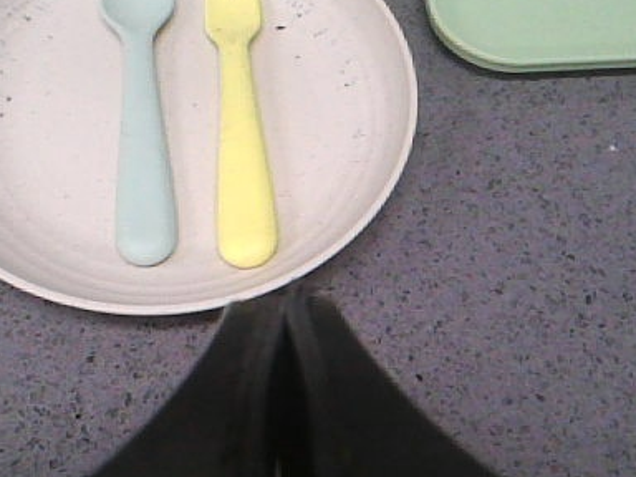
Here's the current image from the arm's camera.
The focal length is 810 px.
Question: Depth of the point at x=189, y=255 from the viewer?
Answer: About 30.6 centimetres

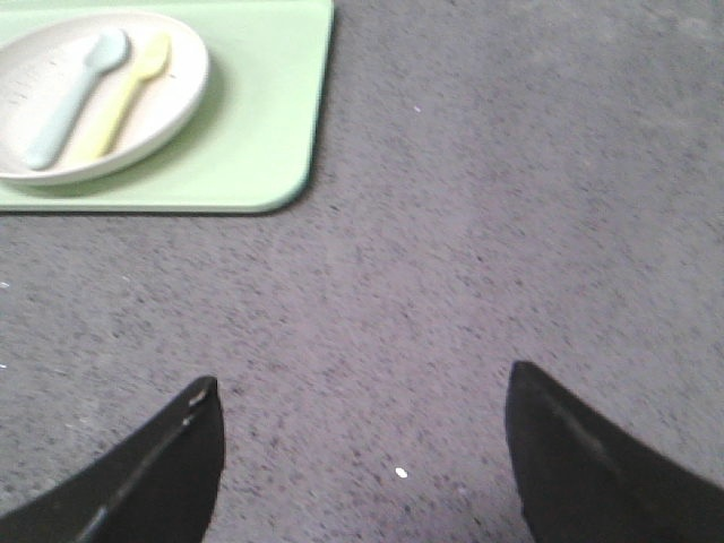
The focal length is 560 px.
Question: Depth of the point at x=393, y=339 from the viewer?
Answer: About 30.3 centimetres

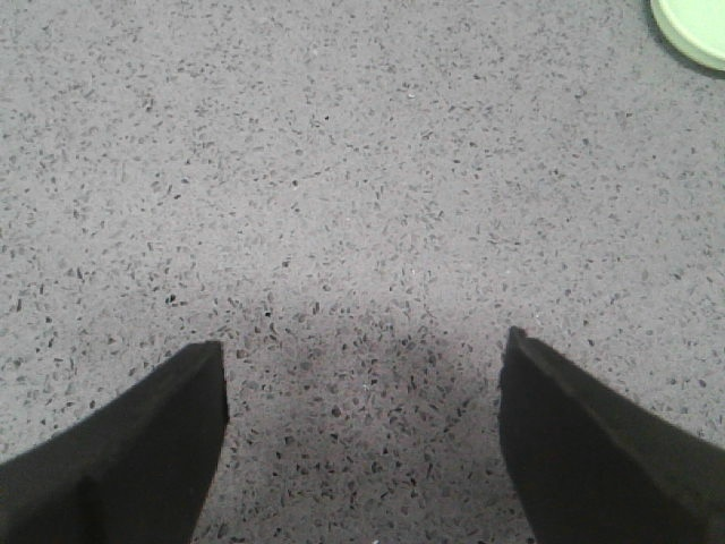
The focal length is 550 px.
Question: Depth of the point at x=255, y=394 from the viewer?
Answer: About 18.3 centimetres

